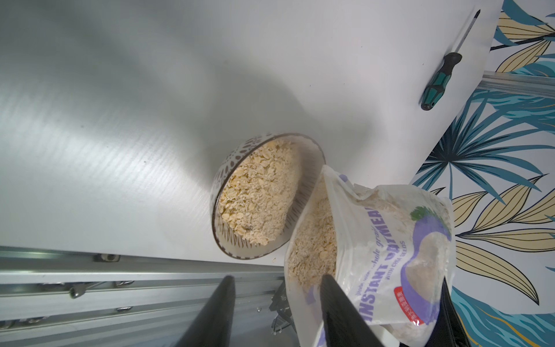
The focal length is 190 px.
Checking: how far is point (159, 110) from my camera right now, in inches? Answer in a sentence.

In this image, the depth of point (159, 110) is roughly 5.3 inches.

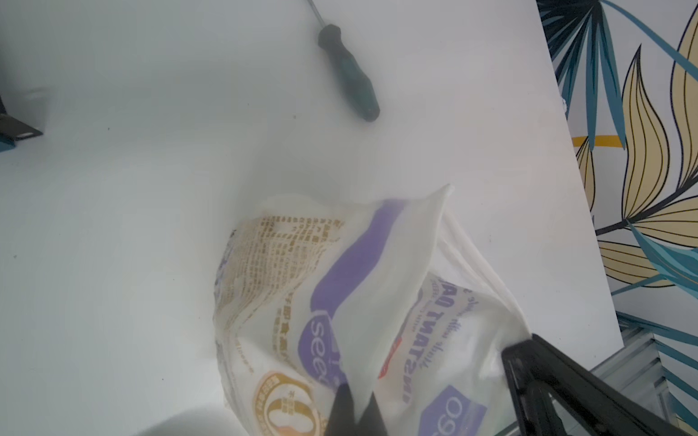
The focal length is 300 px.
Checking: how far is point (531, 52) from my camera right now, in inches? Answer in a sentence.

In this image, the depth of point (531, 52) is roughly 16.8 inches.

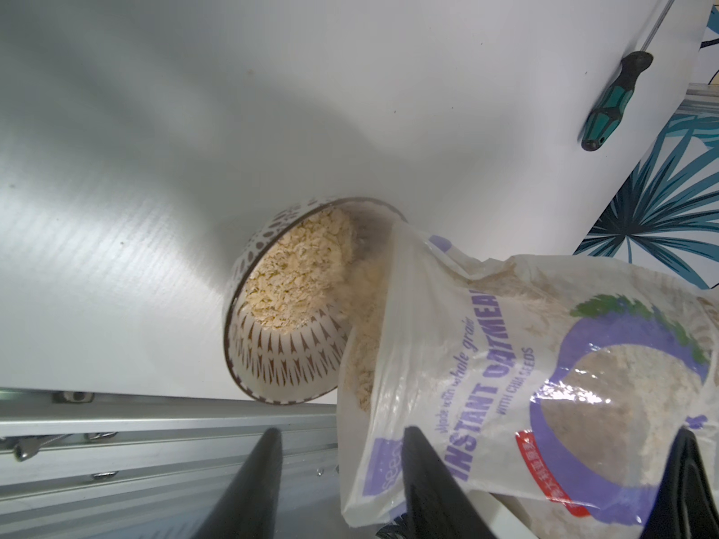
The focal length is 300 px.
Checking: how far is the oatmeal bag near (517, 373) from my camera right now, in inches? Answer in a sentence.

In this image, the depth of the oatmeal bag near (517, 373) is roughly 4.9 inches.

